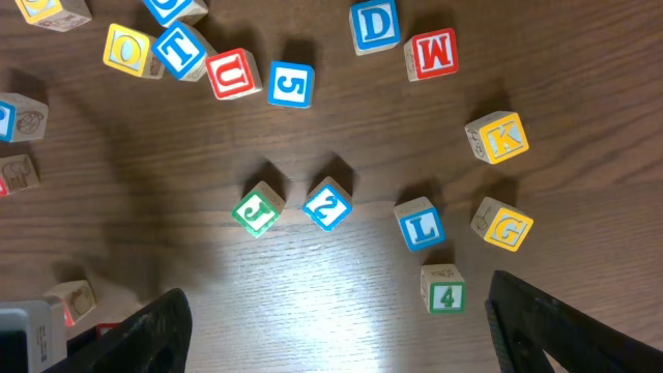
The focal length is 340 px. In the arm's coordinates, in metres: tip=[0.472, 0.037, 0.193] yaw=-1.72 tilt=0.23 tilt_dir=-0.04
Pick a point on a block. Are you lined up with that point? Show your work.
Block: at (500, 223)
Where the gripper would land: (335, 186)
Offset right in the picture ≈ 0.132 m
Offset up in the picture ≈ -0.029 m
Picture right, in the arm's axes = (cos(yaw), sin(yaw)) = (cos(-1.72), sin(-1.72)) = (-0.149, -0.989)
Picture up, in the arm's axes = (-sin(yaw), cos(yaw)) = (0.989, -0.149)
Move = offset right * picture right + offset up * picture up = 0.132 * (-0.149, -0.989) + (-0.029) * (0.989, -0.149) = (-0.048, -0.126) m
Goal = tip + move = (0.472, 0.037) + (-0.048, -0.126) = (0.424, -0.089) m
Length of the move = sqrt((-0.048)^2 + (-0.126)^2) = 0.135 m
Lined up (within 0.02 m)? 0.135 >= 0.02, so no
